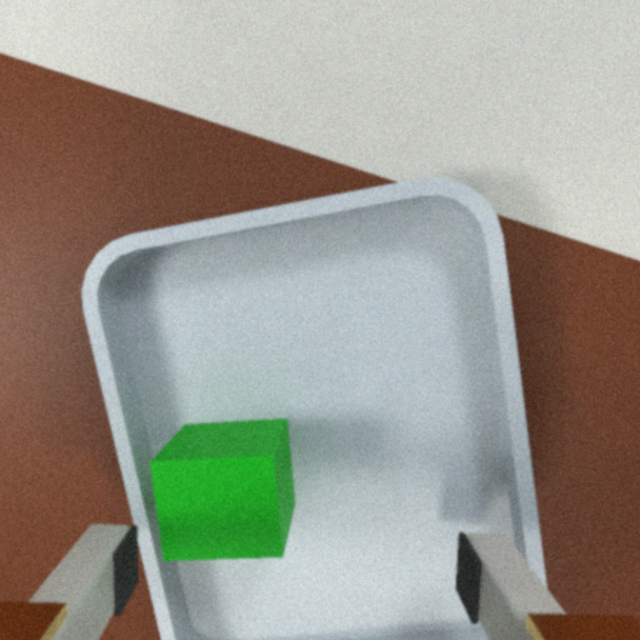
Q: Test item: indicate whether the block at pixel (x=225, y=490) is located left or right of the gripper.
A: From what I can see, left.
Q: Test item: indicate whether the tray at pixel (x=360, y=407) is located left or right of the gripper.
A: From what I can see, right.
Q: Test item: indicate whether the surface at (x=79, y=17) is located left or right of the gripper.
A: From what I can see, left.
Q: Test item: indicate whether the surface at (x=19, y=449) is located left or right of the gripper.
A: From what I can see, left.
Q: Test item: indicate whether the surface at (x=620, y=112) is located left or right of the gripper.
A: From what I can see, right.
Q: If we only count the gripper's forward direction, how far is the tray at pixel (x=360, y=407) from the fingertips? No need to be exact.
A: Around 3 centimeters forward.
